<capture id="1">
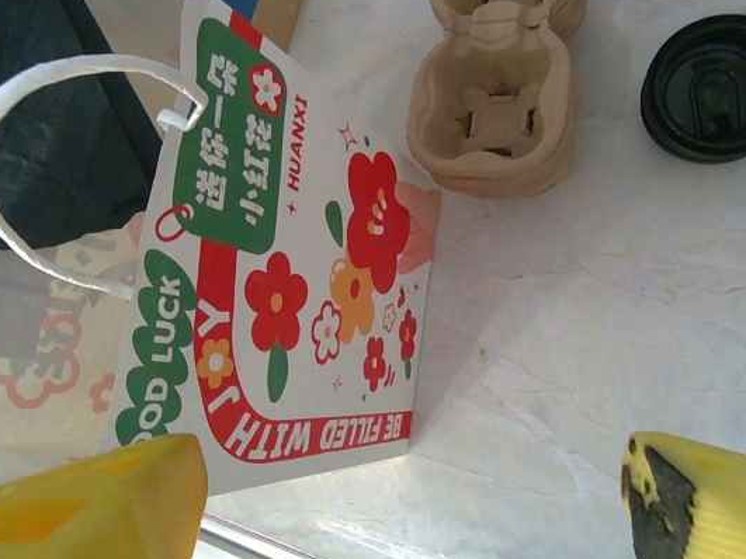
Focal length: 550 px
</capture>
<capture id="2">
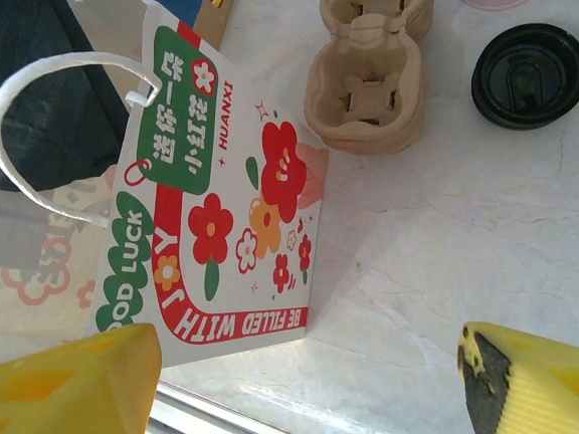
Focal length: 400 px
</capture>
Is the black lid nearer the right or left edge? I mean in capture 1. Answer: Right.
